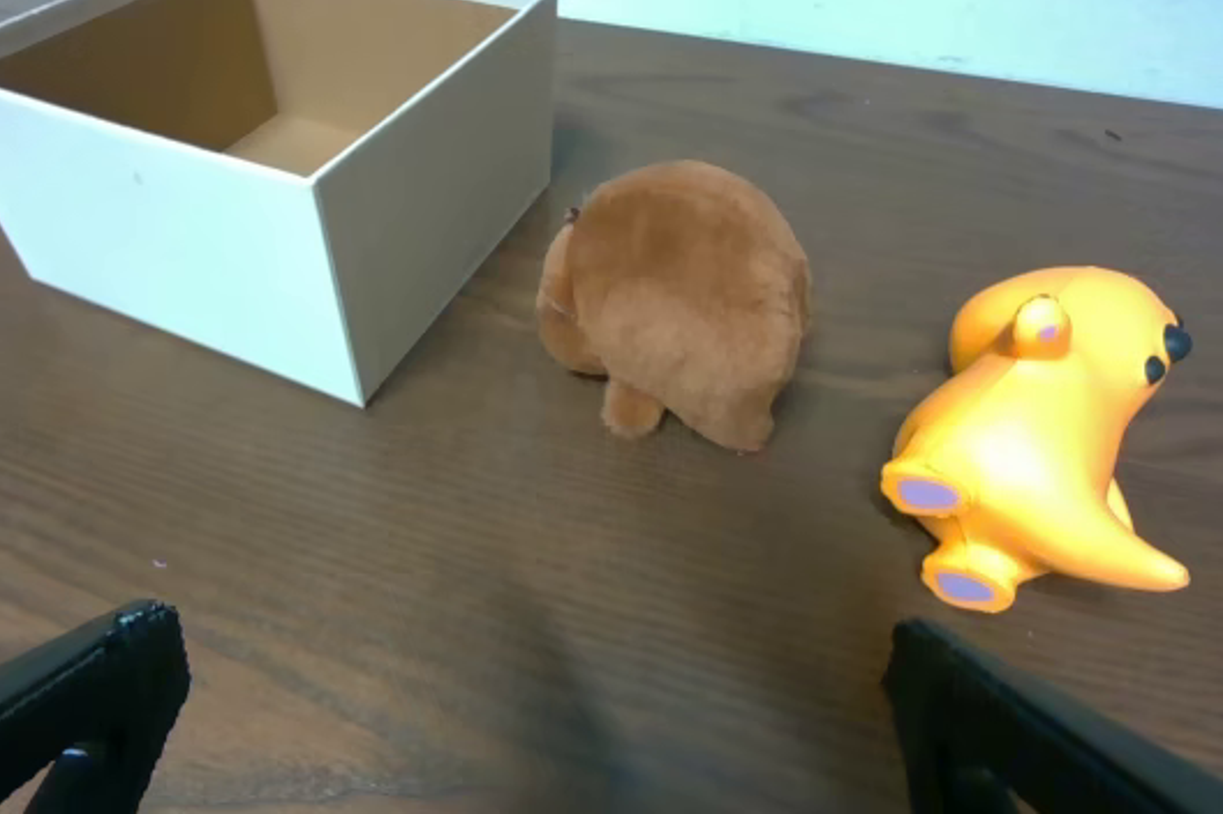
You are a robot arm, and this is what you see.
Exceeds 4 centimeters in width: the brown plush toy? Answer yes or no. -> yes
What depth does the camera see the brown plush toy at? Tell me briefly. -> The brown plush toy appears at a camera distance of 24.7 centimeters.
